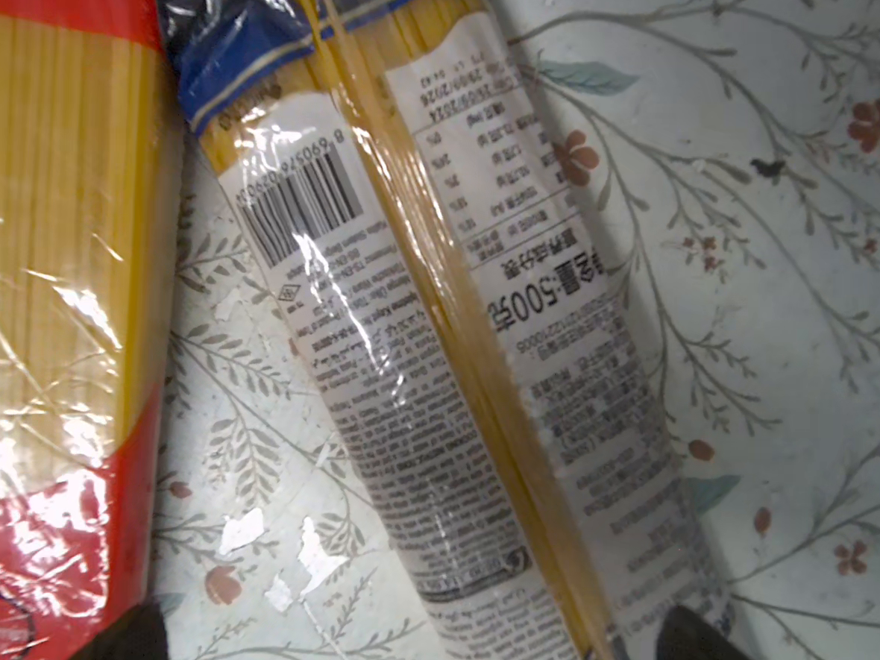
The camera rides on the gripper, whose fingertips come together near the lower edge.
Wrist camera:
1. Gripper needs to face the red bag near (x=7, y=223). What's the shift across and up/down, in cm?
9.6 cm to the left and 5.8 cm up to line up with the red bag near (x=7, y=223).
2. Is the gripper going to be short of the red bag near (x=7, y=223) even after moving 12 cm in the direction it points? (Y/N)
N
